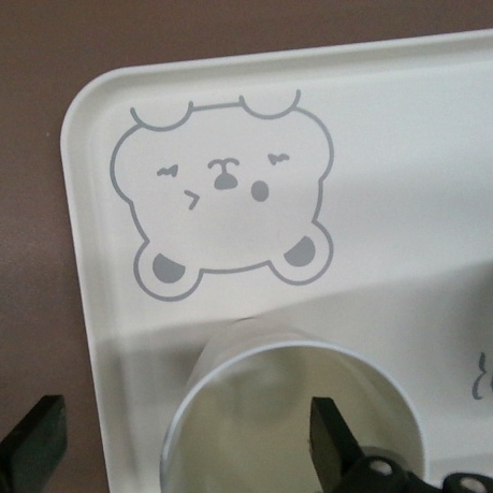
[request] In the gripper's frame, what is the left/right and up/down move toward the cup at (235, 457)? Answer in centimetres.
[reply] Right by 2.0 centimetres and down by 2.7 centimetres
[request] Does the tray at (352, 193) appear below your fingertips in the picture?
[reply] No
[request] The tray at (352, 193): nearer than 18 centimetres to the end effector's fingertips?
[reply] Yes
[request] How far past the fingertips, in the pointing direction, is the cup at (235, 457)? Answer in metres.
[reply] Approx. 0.020 metres
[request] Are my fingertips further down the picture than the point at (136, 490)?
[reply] No
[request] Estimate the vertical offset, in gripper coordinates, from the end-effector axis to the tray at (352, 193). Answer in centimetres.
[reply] Up by 9.1 centimetres
